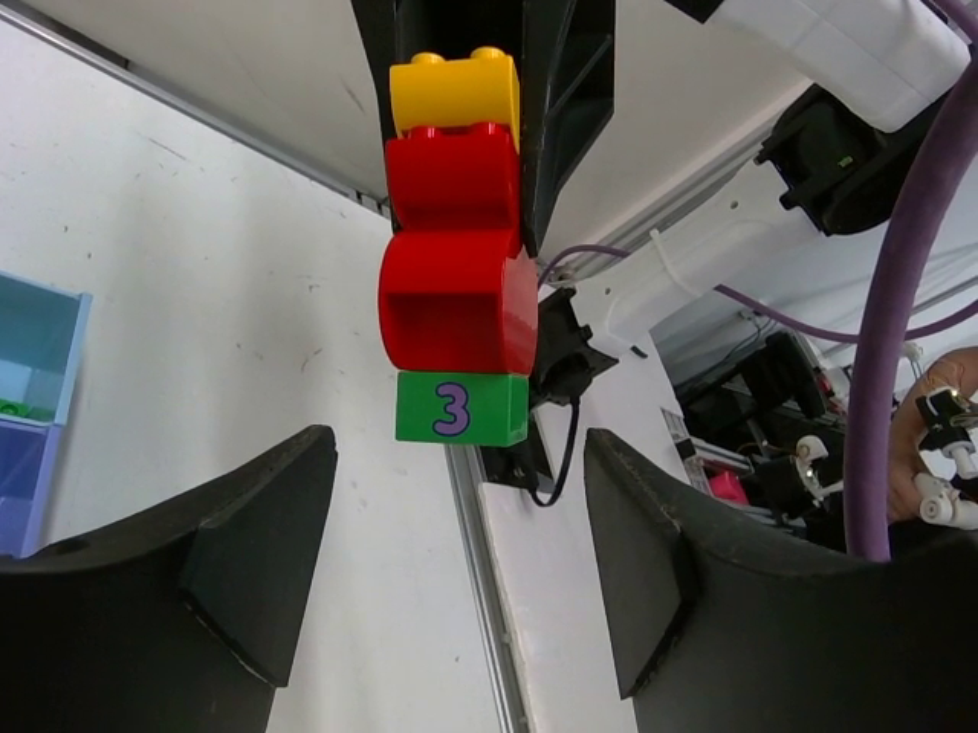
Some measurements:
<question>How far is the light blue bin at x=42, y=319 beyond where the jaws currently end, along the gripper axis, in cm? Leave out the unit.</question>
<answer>12.6</answer>
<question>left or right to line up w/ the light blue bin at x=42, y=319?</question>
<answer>left</answer>
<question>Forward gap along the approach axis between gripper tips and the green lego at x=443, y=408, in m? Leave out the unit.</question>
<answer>0.011</answer>
